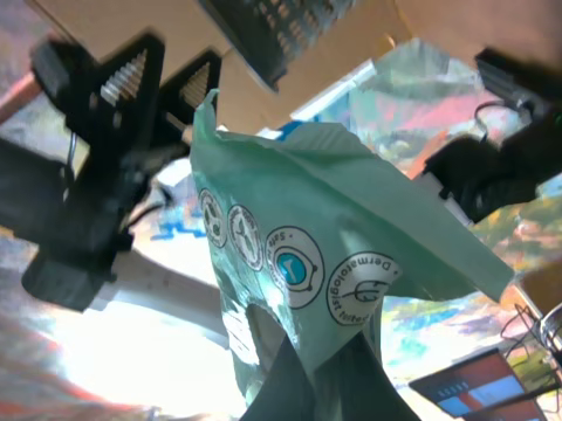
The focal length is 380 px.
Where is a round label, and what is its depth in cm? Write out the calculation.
Position in the image: (363, 275)
Edges: (334, 318), (381, 254)
Span in pixels = √((381 - 334)² + (318 - 254)²) = 79 px
Actual span ≈ 1.6 cm
Depth = focal length · actual span / span in pixels = 380 · 1.6 / 79 = 7.7 cm
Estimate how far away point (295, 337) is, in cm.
7.6
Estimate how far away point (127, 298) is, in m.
0.381
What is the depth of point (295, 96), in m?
0.923
